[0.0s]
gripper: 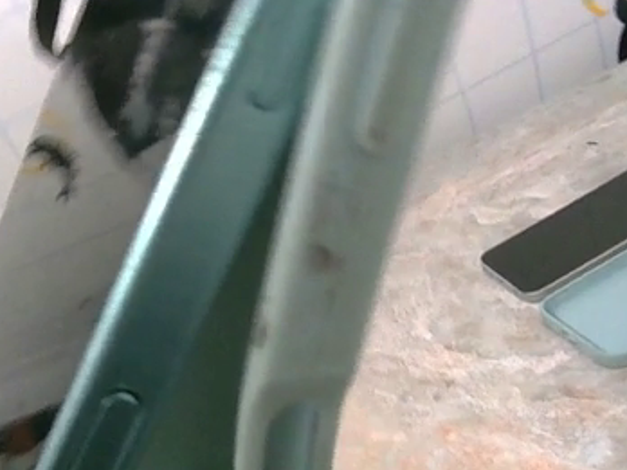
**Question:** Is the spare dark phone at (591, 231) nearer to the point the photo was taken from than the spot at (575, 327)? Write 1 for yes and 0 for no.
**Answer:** 0

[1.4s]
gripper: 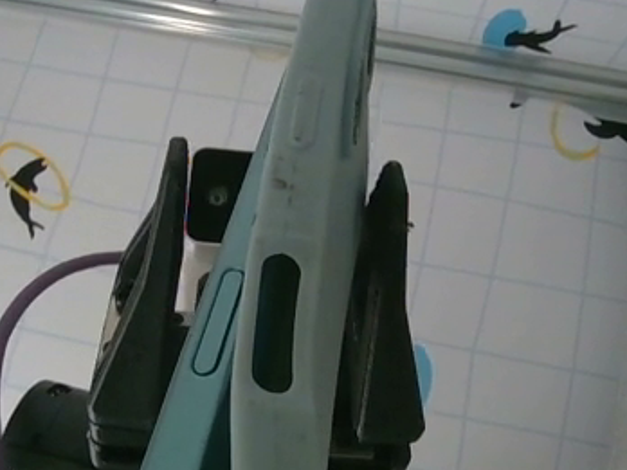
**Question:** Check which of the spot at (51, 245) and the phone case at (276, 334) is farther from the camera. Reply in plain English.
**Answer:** It would be the spot at (51, 245).

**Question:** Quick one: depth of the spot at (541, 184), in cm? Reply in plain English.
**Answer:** It's roughly 81.0 cm from the lens.

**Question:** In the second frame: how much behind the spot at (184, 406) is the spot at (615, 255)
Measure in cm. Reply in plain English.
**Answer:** Close to 67.0 cm.

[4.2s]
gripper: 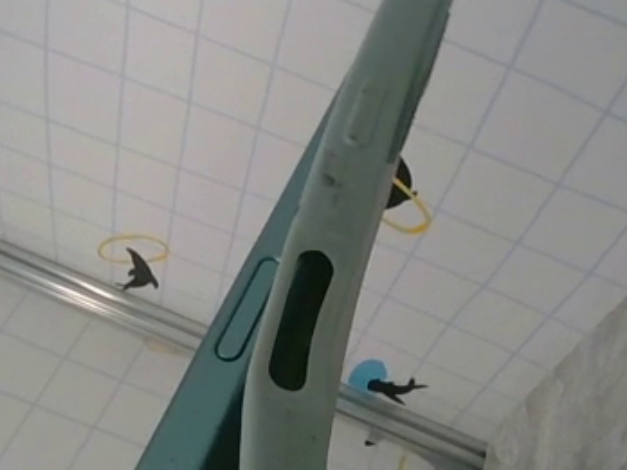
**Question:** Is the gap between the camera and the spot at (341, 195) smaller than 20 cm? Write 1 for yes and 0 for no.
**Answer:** 1

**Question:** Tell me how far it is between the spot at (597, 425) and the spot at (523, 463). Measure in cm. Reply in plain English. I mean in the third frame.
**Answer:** The distance is about 14.1 cm.

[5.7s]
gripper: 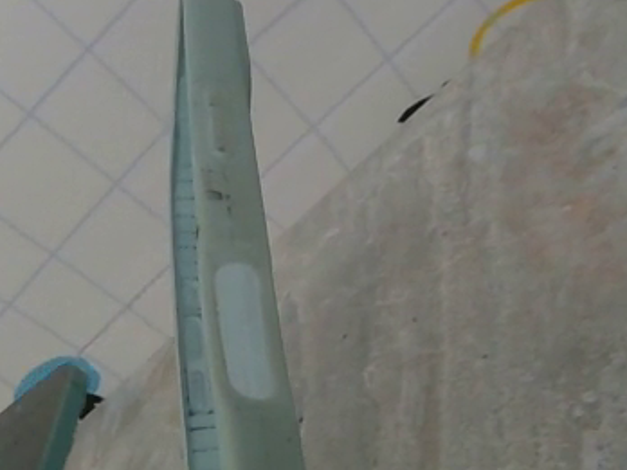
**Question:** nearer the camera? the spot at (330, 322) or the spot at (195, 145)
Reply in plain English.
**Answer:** It looks like the spot at (195, 145) is nearer.

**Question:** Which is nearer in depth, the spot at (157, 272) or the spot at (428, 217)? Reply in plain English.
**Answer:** Looks like the spot at (428, 217).

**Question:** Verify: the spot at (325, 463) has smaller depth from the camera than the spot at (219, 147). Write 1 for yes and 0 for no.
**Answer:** 0

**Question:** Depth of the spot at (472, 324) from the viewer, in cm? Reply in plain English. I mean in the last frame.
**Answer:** Maybe 35.6 cm.

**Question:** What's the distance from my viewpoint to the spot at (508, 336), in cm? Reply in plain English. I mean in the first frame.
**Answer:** Looks like 45.3 cm.

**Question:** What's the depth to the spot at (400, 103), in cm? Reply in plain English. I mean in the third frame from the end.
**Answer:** 84.2 cm or so.

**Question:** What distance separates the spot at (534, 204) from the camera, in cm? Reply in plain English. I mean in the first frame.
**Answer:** Estimated at 57.1 cm.

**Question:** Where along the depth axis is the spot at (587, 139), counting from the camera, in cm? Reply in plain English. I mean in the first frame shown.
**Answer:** 62.6 cm.

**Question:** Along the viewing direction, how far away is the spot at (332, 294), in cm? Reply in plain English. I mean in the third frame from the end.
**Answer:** 10.5 cm, roughly.

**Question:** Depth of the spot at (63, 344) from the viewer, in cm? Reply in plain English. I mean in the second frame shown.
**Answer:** 76.2 cm or so.

